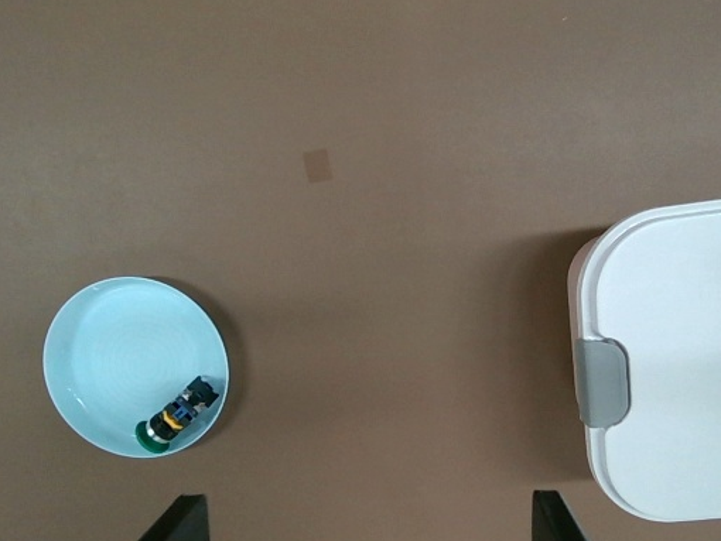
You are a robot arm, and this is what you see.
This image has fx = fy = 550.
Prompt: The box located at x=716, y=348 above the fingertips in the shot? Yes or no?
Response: Yes

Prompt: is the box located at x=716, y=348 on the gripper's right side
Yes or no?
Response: Yes

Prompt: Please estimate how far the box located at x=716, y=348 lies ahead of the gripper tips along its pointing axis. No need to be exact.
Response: 9 inches

